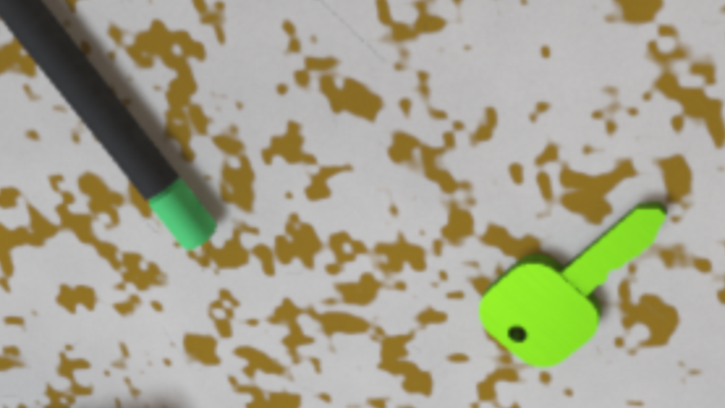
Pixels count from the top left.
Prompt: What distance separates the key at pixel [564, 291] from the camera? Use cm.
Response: 23.1cm

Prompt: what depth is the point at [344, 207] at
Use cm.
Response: 24.3cm

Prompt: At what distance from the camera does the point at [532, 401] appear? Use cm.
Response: 25.0cm

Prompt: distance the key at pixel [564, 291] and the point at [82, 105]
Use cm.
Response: 9.6cm

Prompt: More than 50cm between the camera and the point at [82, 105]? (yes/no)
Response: no

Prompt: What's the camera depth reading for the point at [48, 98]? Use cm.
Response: 25.3cm

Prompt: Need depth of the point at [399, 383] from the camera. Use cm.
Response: 25.9cm

